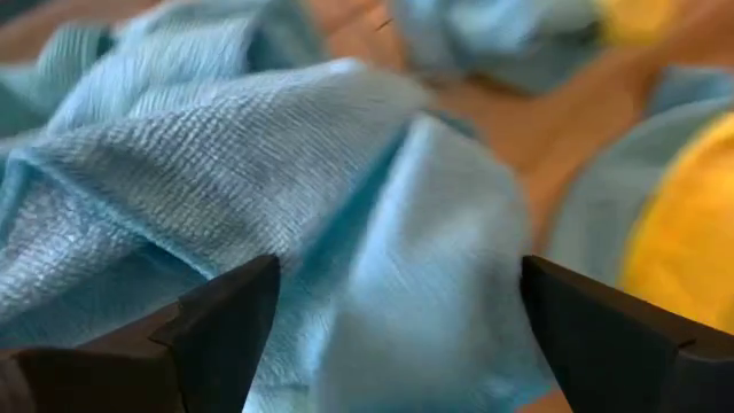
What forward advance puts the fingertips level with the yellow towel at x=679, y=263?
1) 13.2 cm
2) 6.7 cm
1

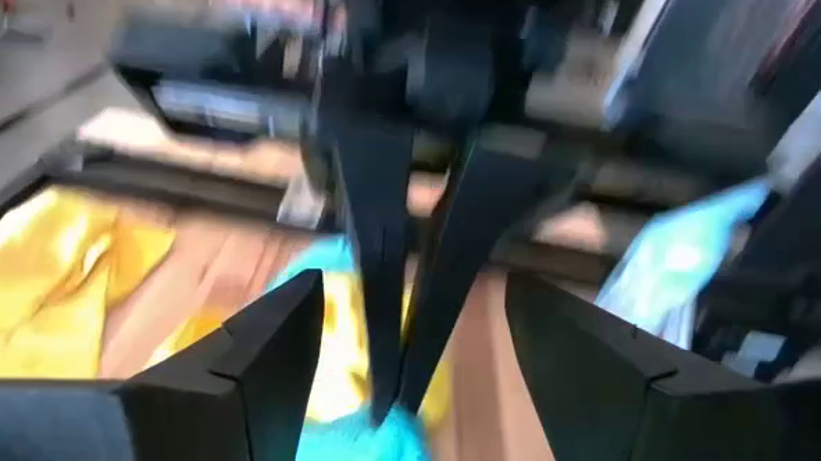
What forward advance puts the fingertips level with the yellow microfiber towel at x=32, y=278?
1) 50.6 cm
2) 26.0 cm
2

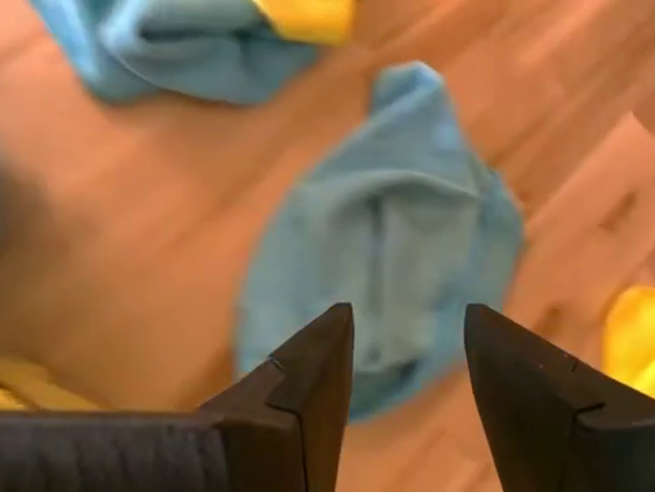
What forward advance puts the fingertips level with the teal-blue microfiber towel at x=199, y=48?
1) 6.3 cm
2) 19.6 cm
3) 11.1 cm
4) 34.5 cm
2

